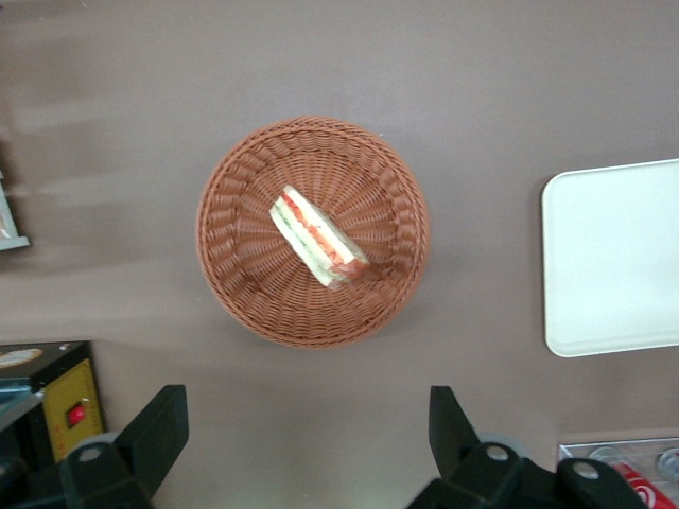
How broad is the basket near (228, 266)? 29.1 cm
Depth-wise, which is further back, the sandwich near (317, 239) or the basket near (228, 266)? the basket
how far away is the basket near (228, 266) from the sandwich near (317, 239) 15.2 cm
